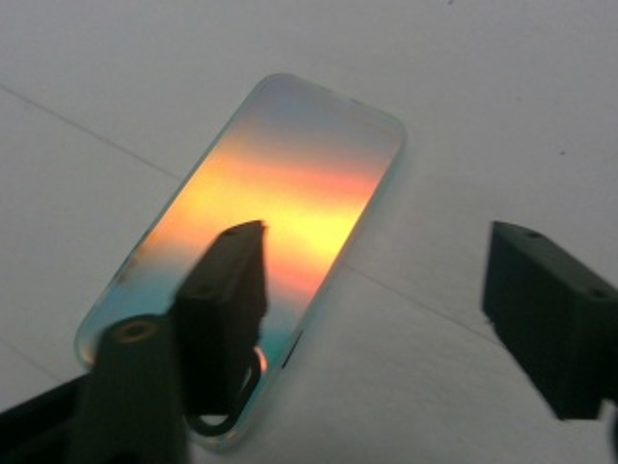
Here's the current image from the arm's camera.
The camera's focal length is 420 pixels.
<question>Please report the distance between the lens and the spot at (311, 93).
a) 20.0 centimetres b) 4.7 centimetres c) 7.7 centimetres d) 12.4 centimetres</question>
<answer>a</answer>
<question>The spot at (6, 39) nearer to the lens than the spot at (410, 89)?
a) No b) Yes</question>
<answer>a</answer>
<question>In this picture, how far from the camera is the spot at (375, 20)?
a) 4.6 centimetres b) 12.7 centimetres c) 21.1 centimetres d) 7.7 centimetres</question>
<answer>c</answer>
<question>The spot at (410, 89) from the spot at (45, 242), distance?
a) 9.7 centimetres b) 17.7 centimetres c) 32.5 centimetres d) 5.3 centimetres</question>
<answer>b</answer>
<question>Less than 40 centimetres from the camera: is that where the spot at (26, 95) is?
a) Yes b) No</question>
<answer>a</answer>
